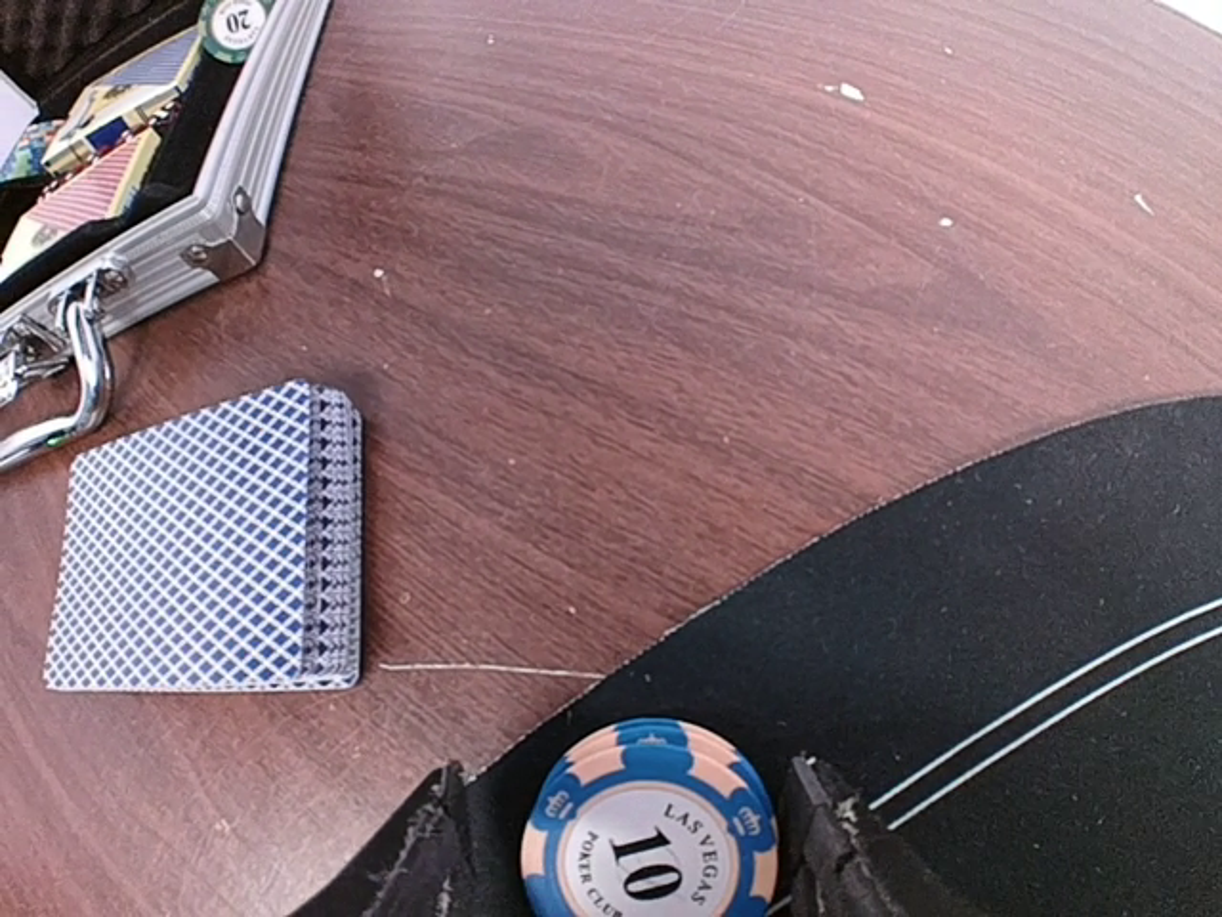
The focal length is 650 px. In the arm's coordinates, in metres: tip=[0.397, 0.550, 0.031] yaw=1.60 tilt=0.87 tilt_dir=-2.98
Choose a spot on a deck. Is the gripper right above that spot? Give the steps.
Deck: pixel (201, 543)
Where the gripper would land: (630, 800)
Error right in the picture ~ -0.088 m
Error up in the picture ~ 0.044 m
Picture right, in the arm's axes = (cos(yaw), sin(yaw)) = (cos(1.60), sin(1.60)) = (-0.029, 1.000)
Picture up, in the arm's axes = (-sin(yaw), cos(yaw)) = (-1.000, -0.029)
Move = error right * picture right + error up * picture up = -0.088 * (-0.029, 1.000) + 0.044 * (-1.000, -0.029) = (-0.041, -0.089) m
Target = tip + move = (0.397, 0.550) + (-0.041, -0.089) = (0.356, 0.461) m
Distance to move = sqrt((-0.041)**2 + (-0.089)**2) = 0.098 m
Lined up (within 0.02 m)? 0.098 >= 0.02, so no
